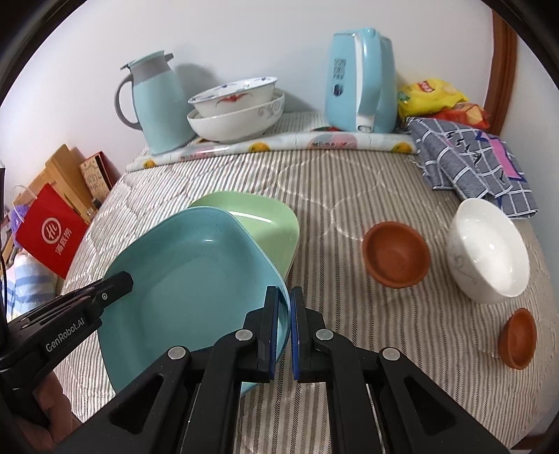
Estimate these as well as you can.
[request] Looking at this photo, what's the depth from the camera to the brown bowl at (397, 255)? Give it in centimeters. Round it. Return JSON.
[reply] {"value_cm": 20}
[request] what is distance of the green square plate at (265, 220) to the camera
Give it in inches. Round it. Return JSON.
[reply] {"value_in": 9}
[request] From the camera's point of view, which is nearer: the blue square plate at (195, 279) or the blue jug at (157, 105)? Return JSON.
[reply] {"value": "blue square plate"}
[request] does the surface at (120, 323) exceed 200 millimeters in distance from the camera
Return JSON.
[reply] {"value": false}
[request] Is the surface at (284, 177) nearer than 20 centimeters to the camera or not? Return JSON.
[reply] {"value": false}
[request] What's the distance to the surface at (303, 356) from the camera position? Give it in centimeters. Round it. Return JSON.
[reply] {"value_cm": 7}
